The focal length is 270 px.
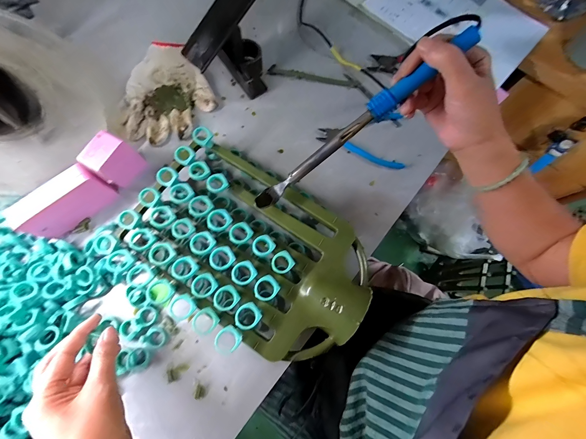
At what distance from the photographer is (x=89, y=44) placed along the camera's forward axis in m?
0.512

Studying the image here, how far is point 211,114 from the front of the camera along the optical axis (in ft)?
1.492

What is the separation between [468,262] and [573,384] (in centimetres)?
86.8

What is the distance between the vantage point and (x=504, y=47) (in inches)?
19.82

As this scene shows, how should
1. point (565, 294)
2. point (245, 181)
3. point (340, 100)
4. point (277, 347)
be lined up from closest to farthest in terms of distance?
point (565, 294), point (277, 347), point (245, 181), point (340, 100)

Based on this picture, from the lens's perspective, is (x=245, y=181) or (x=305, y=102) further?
(x=305, y=102)

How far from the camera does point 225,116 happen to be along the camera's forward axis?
0.457 metres

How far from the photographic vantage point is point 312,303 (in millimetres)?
324

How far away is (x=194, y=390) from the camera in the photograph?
34.3cm

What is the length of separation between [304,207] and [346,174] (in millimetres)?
111

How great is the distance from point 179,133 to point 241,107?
0.115 meters

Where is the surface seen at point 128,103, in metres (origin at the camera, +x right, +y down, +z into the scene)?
(-0.281, -0.199, 0.454)

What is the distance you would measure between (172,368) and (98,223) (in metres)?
0.241

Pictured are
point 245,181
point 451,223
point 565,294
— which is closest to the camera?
point 565,294

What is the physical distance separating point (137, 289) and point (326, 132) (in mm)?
376

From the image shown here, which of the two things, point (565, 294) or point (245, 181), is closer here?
point (565, 294)

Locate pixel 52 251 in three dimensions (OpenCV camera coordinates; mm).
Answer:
(-338, 45, 373)

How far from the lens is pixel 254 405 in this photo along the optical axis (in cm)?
34.5

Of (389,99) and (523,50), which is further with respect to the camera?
(523,50)

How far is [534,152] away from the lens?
64.6 cm

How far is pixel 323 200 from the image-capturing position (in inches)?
16.81

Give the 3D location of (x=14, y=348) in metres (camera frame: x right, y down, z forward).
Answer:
(-0.346, 0.160, 0.329)

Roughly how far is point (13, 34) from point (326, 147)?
0.379 m
